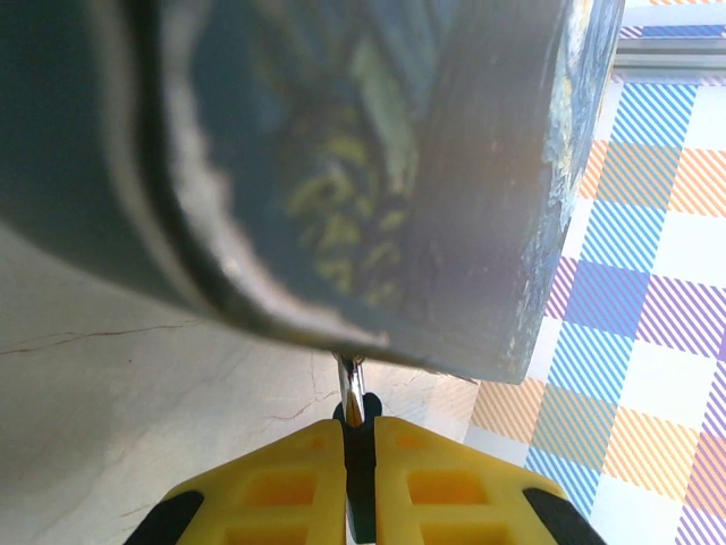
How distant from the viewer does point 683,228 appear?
1.879 feet

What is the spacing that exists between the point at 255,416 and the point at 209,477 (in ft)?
0.275

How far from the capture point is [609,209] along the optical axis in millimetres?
613

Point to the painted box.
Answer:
(340,170)

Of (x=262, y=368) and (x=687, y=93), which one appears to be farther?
(x=687, y=93)

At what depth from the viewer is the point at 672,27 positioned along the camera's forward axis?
0.569m

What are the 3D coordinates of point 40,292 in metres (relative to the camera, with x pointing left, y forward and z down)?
(0.057, 0.079, 0.003)

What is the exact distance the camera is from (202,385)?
0.400ft

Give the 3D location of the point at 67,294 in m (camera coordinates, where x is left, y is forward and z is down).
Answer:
(0.055, 0.083, 0.004)

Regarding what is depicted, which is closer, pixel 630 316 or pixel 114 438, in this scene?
pixel 114 438

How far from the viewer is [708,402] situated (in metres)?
0.529

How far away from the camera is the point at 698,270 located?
1.830 ft

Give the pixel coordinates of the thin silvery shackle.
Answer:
(354, 390)

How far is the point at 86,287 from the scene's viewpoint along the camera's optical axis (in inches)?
3.39

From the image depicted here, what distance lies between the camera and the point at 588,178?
63.1 cm

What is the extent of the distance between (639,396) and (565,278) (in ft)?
0.570

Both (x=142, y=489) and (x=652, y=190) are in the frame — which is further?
(x=652, y=190)

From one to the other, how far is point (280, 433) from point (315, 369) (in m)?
0.027

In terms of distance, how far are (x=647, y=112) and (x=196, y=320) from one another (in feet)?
2.333
